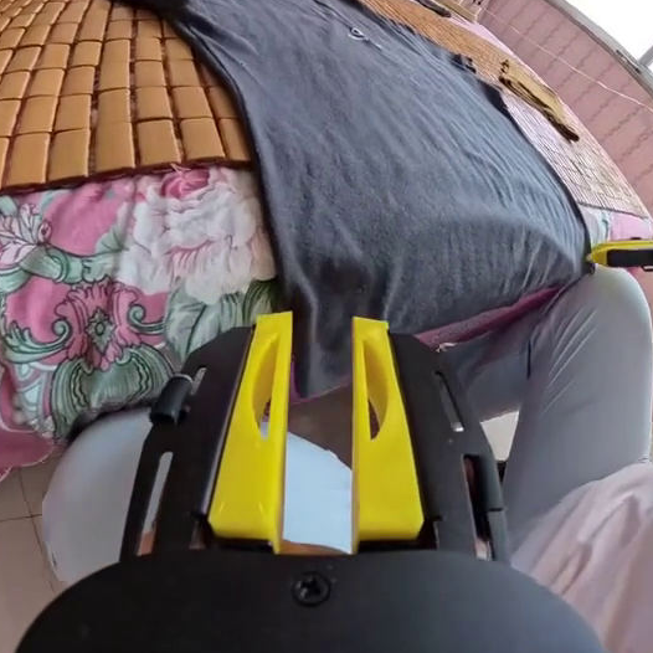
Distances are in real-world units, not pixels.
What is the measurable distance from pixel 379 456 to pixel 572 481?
1.265 feet

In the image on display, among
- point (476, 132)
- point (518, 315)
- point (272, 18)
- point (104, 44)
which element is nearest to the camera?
point (104, 44)

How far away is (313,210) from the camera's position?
184 mm

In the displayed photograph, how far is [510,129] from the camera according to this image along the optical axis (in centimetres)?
41.3

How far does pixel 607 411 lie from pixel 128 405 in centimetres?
46.1

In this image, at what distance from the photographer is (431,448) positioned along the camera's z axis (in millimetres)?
75

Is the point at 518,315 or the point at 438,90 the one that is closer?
the point at 438,90

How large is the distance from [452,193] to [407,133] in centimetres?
6.7

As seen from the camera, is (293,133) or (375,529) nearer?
(375,529)

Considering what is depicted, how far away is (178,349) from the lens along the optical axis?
0.152 meters

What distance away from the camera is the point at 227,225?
16.2 cm

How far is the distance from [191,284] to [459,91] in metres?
0.467

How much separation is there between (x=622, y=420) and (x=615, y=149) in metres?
1.697

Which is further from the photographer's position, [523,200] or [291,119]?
[523,200]

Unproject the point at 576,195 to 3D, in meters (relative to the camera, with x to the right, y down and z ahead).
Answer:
(0.396, -0.203, 0.445)

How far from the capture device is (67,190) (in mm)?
133

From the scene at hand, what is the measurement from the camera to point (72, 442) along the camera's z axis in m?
0.137

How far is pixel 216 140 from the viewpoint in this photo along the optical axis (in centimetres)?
17.1

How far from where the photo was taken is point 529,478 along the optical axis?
0.363 meters

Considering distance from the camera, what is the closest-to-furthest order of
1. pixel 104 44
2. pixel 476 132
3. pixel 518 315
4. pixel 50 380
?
pixel 50 380, pixel 104 44, pixel 476 132, pixel 518 315

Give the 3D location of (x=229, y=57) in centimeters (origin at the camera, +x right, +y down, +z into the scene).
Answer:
(-7.3, -20.0, 20.9)

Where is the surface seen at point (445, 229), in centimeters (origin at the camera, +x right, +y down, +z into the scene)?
(8.3, -6.8, 23.1)

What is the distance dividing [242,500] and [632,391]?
45.6 cm
